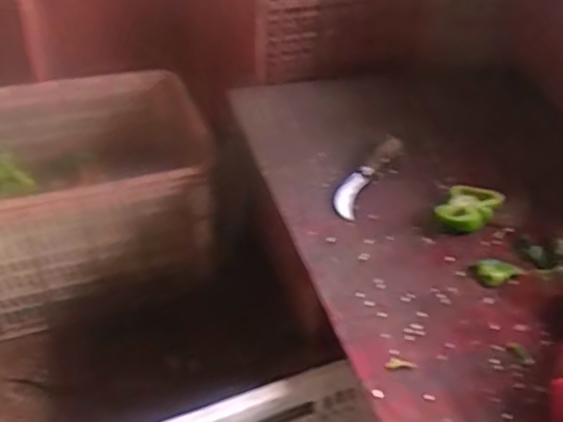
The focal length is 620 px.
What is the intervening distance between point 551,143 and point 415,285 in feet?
1.585

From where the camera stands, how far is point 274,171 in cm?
90.5

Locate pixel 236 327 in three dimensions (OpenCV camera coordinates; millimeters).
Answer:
(-81, 213, 1159)

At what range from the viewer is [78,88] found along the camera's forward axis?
1526 millimetres

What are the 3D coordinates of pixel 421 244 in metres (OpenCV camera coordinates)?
(0.179, 0.043, 0.793)

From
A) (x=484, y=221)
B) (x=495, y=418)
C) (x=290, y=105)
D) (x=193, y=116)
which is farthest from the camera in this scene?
(x=193, y=116)

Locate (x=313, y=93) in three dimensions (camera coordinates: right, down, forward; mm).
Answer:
(58, -212, 1116)

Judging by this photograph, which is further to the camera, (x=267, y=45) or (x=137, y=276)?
(x=267, y=45)

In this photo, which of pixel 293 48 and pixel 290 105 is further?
pixel 293 48

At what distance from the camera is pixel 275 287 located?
1.180 metres

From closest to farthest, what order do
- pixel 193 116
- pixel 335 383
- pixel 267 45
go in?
pixel 335 383 → pixel 267 45 → pixel 193 116

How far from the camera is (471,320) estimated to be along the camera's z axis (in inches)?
27.23

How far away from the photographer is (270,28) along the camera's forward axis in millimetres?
1289

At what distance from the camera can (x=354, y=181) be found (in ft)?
2.920

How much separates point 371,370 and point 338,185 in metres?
0.322

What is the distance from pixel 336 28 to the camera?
1355 mm

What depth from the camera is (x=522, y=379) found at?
0.632 m

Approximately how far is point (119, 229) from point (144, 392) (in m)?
0.288

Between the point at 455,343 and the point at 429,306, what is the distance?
2.18 inches

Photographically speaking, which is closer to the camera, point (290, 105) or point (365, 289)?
point (365, 289)

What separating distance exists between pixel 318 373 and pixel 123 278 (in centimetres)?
55.5

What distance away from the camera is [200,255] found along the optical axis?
1.164m

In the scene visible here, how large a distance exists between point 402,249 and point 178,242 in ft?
1.641
